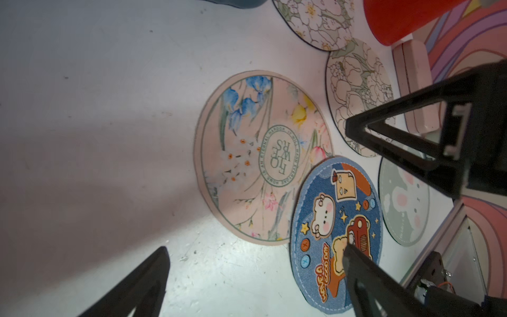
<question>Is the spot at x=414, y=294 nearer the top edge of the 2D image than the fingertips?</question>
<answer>No.</answer>
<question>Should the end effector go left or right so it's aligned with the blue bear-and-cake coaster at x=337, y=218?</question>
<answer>Right.</answer>
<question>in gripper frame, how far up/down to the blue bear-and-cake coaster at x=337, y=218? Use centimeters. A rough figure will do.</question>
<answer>8 centimeters down.</answer>
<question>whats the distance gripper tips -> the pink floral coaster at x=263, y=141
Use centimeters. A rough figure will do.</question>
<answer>12 centimeters.</answer>
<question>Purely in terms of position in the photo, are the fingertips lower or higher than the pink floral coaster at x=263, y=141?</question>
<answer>Lower.</answer>
